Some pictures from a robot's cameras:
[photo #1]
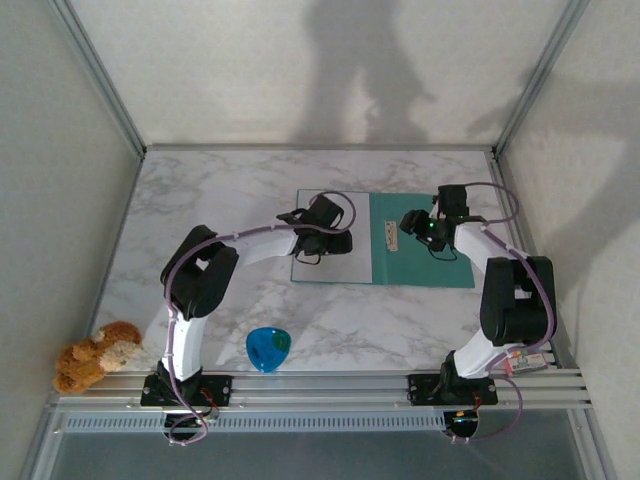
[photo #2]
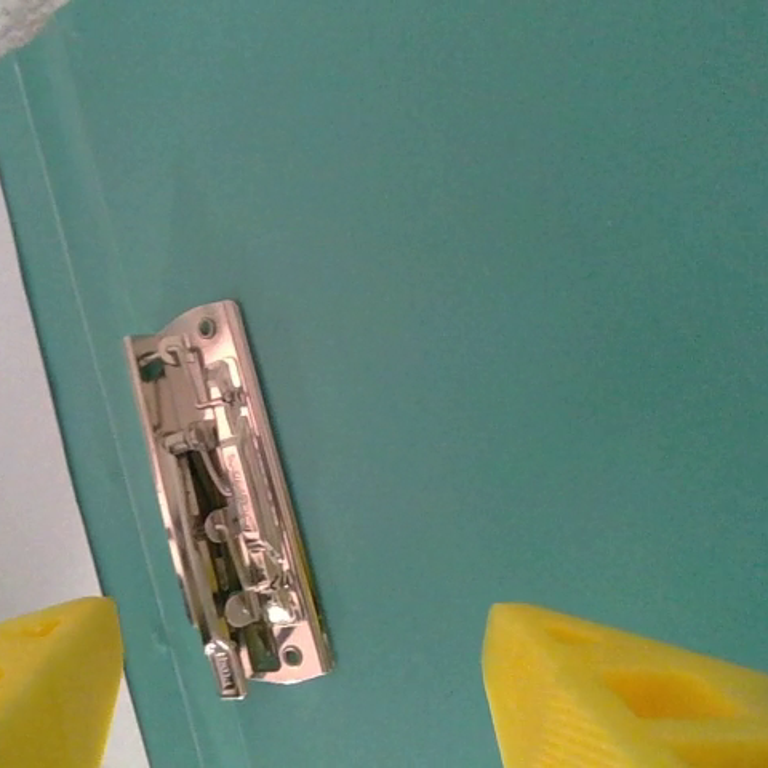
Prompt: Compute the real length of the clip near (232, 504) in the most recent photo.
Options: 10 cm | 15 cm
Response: 10 cm

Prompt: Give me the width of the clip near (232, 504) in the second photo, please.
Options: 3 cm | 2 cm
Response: 3 cm

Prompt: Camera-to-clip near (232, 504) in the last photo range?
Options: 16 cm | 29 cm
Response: 16 cm

